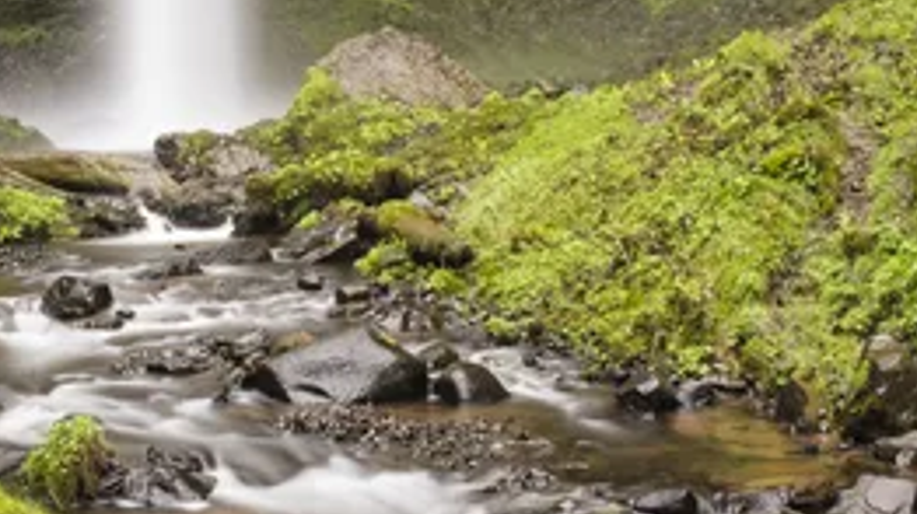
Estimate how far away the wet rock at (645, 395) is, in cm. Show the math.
Endpoints: (616, 402), (680, 394)
Physical size ≈ 34.8 cm
Apparent size = √((680 - 616)² + (402 - 394)²) = 64 px
Focal length ≈ 1320 px
Distance = focal length · physical size / apparent size = 1320 · 34.8 / 64 = 717.7 cm
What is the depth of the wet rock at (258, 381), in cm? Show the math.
Endpoints: (231, 379), (291, 398)
Physical size ≈ 36.1 cm
Apparent size = √((291 - 231)² + (398 - 379)²) = 63 px
Distance = focal length · physical size / apparent size = 1320 · 36.1 / 63 = 756.4 cm
